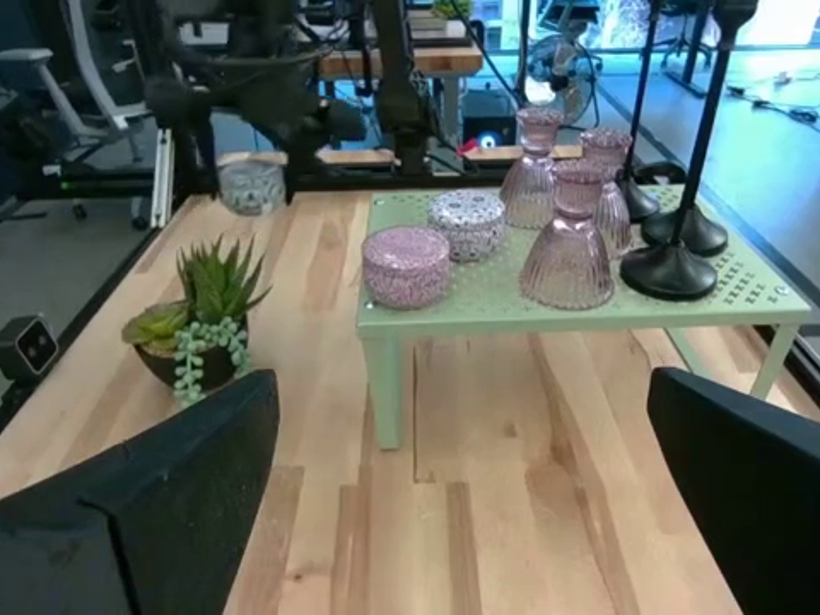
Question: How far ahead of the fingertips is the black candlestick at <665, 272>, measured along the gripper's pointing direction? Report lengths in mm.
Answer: 288

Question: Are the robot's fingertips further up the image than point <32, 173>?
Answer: no

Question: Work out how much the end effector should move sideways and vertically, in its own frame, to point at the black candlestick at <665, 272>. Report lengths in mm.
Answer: 163 to the right, then 61 down

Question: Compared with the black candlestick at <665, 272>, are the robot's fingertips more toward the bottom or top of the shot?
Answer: bottom

